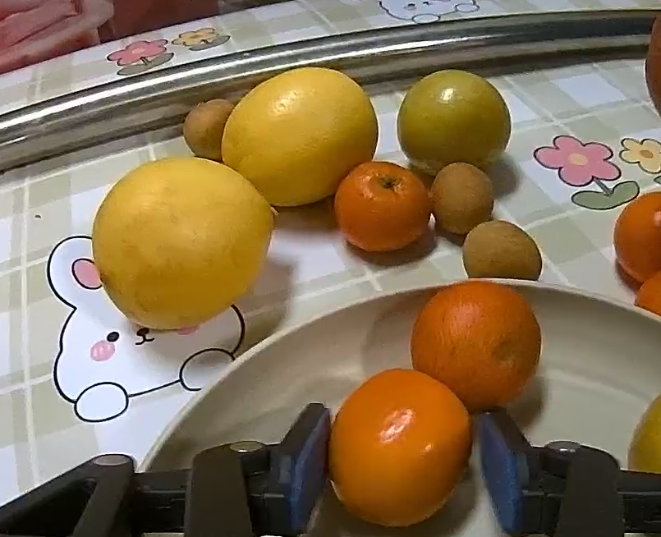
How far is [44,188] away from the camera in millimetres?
272

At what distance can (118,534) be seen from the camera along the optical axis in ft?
0.259

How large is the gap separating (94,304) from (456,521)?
15.1 centimetres

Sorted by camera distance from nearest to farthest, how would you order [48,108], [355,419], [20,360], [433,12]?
[355,419]
[20,360]
[48,108]
[433,12]

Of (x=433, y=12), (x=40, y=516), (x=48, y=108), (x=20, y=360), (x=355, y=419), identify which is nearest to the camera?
(x=40, y=516)

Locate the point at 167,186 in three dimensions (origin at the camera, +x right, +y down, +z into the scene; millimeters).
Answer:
(-50, -25, 184)

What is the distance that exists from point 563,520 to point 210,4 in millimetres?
604

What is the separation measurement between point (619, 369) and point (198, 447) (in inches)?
4.99

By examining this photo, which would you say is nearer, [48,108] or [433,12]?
[48,108]

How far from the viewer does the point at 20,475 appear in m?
0.174

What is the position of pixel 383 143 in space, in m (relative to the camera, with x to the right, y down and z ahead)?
(0.024, -0.058, 0.286)

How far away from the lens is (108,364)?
8.02 inches

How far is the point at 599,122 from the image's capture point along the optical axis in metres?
0.296

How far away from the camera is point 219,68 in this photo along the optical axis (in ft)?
0.921

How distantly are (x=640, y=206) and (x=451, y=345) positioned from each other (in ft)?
0.329

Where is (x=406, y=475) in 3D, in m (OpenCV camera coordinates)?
(0.015, 0.044, 0.126)

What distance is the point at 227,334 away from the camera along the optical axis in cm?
21.1

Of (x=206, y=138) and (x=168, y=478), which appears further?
(x=206, y=138)

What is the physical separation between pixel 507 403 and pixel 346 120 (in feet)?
0.381

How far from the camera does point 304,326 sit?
0.178 meters

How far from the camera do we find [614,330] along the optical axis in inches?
6.90

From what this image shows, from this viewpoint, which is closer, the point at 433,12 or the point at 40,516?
the point at 40,516

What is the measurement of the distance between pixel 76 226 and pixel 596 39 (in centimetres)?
30.1
